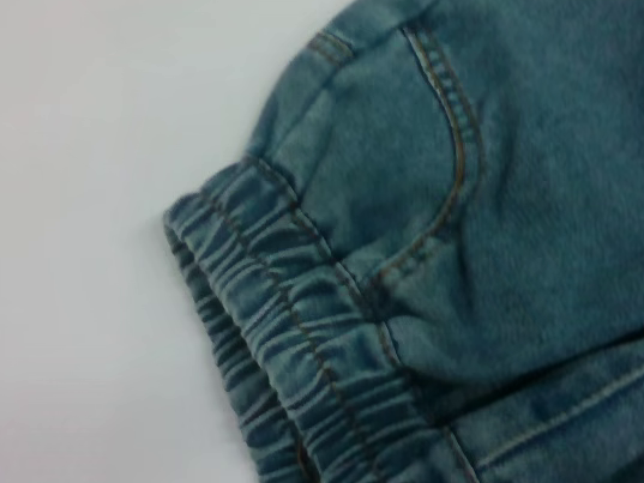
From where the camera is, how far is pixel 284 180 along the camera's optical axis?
270 millimetres

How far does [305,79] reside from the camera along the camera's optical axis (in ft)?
0.939

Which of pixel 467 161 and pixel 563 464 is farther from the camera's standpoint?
pixel 467 161

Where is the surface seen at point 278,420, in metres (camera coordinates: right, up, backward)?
(-0.015, -0.060, -0.247)

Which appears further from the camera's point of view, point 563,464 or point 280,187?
point 280,187

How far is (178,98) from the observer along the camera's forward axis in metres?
0.301

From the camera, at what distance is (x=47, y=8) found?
323mm

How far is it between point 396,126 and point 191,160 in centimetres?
8.2

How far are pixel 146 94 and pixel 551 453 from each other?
206 millimetres

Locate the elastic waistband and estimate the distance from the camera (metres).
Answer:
(301, 360), 0.241 metres

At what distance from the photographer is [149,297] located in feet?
0.897

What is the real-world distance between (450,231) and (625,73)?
0.095 m

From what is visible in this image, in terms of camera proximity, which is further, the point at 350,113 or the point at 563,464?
the point at 350,113

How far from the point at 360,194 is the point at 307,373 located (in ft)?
0.230

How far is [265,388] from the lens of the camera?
0.250m

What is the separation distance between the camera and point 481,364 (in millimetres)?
238

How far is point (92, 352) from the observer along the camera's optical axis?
269 mm

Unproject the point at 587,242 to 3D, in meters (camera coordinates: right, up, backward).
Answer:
(0.093, 0.000, -0.258)
